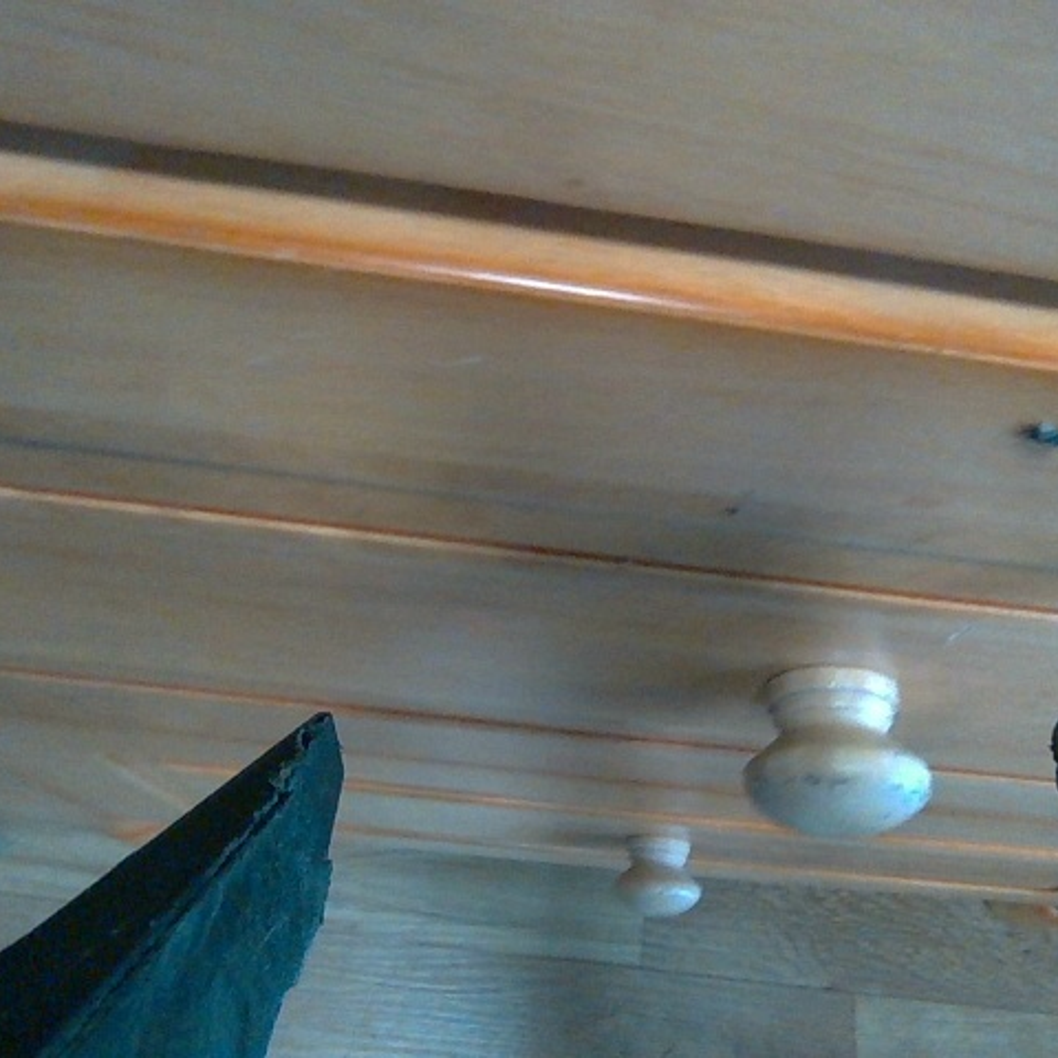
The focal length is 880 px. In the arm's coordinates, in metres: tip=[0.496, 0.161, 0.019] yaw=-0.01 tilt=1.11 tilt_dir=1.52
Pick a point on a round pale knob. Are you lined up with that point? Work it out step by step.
Round pale knob: at (836, 752)
Going straight down, the gripper lands at: (560, 1020)
Error right in the image ≈ 0.021 m
Error up in the image ≈ 0.002 m
Image right, in the arm's axes = (cos(yaw), sin(yaw)) = (cos(-0.01), sin(-0.01)) = (1.000, -0.010)
Image up, in the arm's axes = (-sin(yaw), cos(yaw)) = (0.010, 1.000)
Move = error right · image right + error up · image up = 0.021 · (1.000, -0.010) + 0.002 · (0.010, 1.000) = (0.021, 0.002) m
Target = tip + move = (0.496, 0.161) + (0.021, 0.002) = (0.517, 0.163) m
Length of the move = √(0.021² + 0.002²) = 0.021 m
Lined up (within 0.02 m)? 0.021 ≥ 0.02, so no
